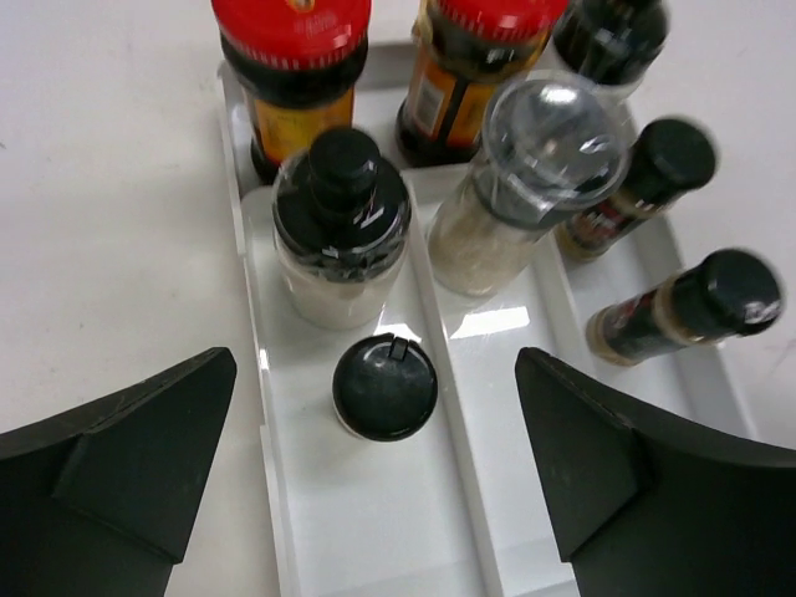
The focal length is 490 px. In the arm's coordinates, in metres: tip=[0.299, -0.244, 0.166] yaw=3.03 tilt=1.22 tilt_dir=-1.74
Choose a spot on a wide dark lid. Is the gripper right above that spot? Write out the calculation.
Wide dark lid: at (386, 376)
Going straight down, the gripper lands at: (361, 380)
Error right in the image ≈ 0.009 m
Error up in the image ≈ 0.002 m
Image right, in the arm's axes = (cos(yaw), sin(yaw)) = (cos(3.03), sin(3.03)) = (-0.994, 0.111)
Image up, in the arm's axes = (-sin(yaw), cos(yaw)) = (-0.111, -0.994)
Move = error right · image right + error up · image up = 0.009 · (-0.994, 0.111) + 0.002 · (-0.111, -0.994) = (-0.009, -0.001) m
Target = tip + move = (0.299, -0.244) + (-0.009, -0.001) = (0.290, -0.245) m
Distance to move = √((-0.009)² + (-0.001)²) = 0.009 m
Lined up (within 0.02 m)? 0.009 < 0.02, so yes
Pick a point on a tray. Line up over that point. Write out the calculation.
Tray: at (485, 531)
Going straight down, the gripper lands at: (361, 380)
Error right in the image ≈ 0.076 m
Error up in the image ≈ -0.063 m
Image right, in the arm's axes = (cos(yaw), sin(yaw)) = (cos(3.03), sin(3.03)) = (-0.994, 0.111)
Image up, in the arm's axes = (-sin(yaw), cos(yaw)) = (-0.111, -0.994)
Move = error right · image right + error up · image up = 0.076 · (-0.994, 0.111) + (-0.063) · (-0.111, -0.994) = (-0.069, 0.071) m
Target = tip + move = (0.299, -0.244) + (-0.069, 0.071) = (0.230, -0.173) m
Distance to move = √((-0.069)² + 0.071²) = 0.099 m
Already lined up (within 0.02 m)? 0.099 ≥ 0.02, so no
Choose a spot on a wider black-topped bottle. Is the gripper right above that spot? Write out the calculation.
Wider black-topped bottle: at (341, 205)
Going straight down, the gripper lands at: (361, 380)
Error right in the image ≈ -0.011 m
Error up in the image ≈ 0.061 m
Image right, in the arm's axes = (cos(yaw), sin(yaw)) = (cos(3.03), sin(3.03)) = (-0.994, 0.111)
Image up, in the arm's axes = (-sin(yaw), cos(yaw)) = (-0.111, -0.994)
Move = error right · image right + error up · image up = -0.011 · (-0.994, 0.111) + 0.061 · (-0.111, -0.994) = (0.004, -0.062) m
Target = tip + move = (0.299, -0.244) + (0.004, -0.062) = (0.303, -0.306) m
Distance to move = √(0.004² + (-0.062)²) = 0.062 m
Lined up (within 0.02 m)? 0.062 ≥ 0.02, so no
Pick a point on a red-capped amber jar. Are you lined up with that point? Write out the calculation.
Red-capped amber jar: at (296, 52)
Going straight down, the gripper lands at: (361, 380)
Error right in the image ≈ -0.031 m
Error up in the image ≈ 0.125 m
Image right, in the arm's axes = (cos(yaw), sin(yaw)) = (cos(3.03), sin(3.03)) = (-0.994, 0.111)
Image up, in the arm's axes = (-sin(yaw), cos(yaw)) = (-0.111, -0.994)
Move = error right · image right + error up · image up = -0.031 · (-0.994, 0.111) + 0.125 · (-0.111, -0.994) = (0.017, -0.128) m
Target = tip + move = (0.299, -0.244) + (0.017, -0.128) = (0.316, -0.372) m
Distance to move = √(0.017² + (-0.128)²) = 0.129 m
Lined up (within 0.02 m)? 0.129 ≥ 0.02, so no
